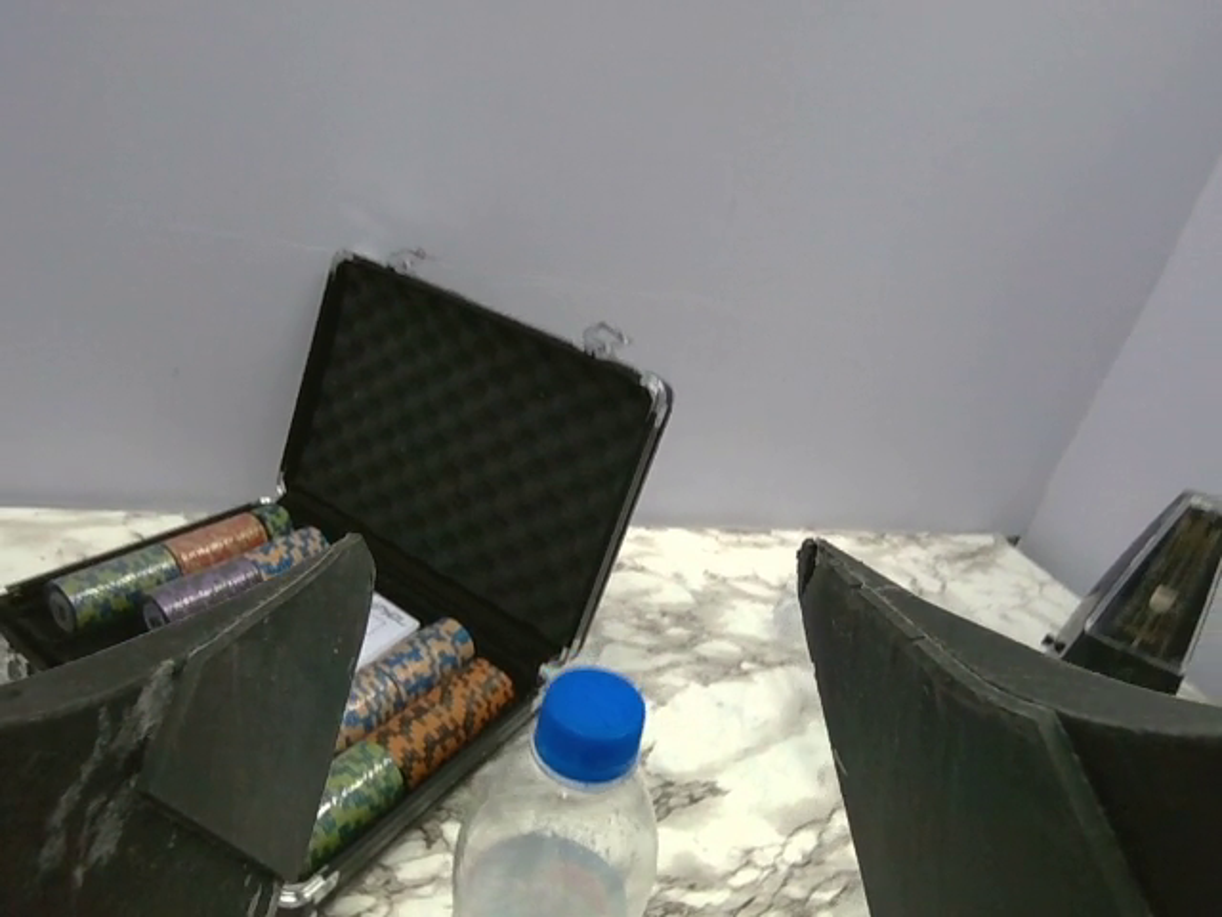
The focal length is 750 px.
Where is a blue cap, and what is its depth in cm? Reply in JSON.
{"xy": [592, 715], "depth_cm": 21.4}
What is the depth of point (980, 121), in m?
0.687
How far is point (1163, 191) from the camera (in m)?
0.787
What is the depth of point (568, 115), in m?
0.584
